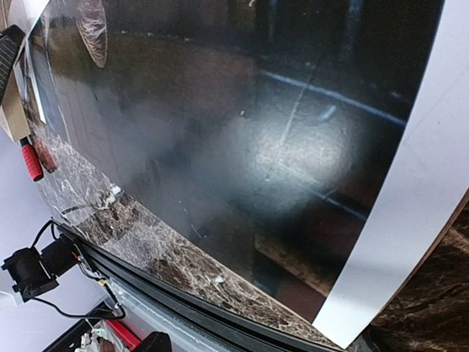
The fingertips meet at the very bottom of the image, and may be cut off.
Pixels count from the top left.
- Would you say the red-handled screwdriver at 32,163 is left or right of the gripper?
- Left.
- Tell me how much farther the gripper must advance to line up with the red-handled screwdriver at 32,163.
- I'd say 25.0 centimetres.
